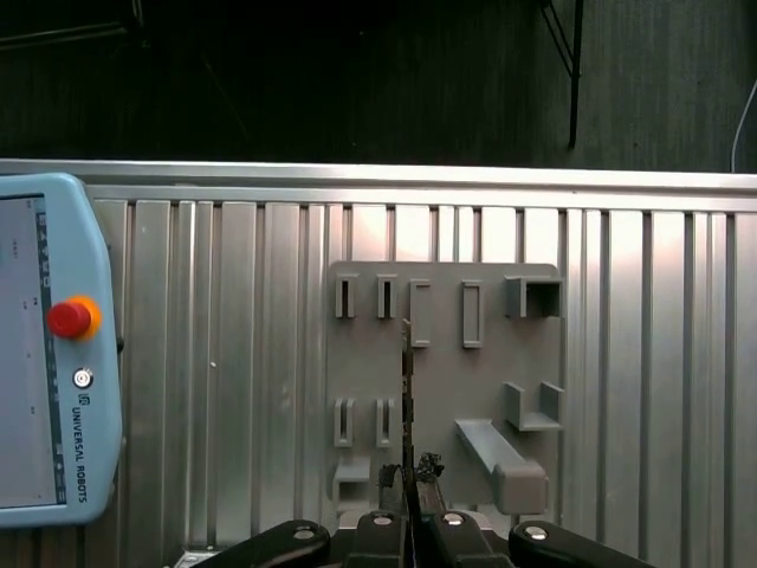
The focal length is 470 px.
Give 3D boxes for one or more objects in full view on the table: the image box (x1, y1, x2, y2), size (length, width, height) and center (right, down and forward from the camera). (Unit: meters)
1. gray plastic fixture board: [326, 262, 563, 515], [0.213, 0.207, 0.145], [0.061, 0.087, 0.355] m

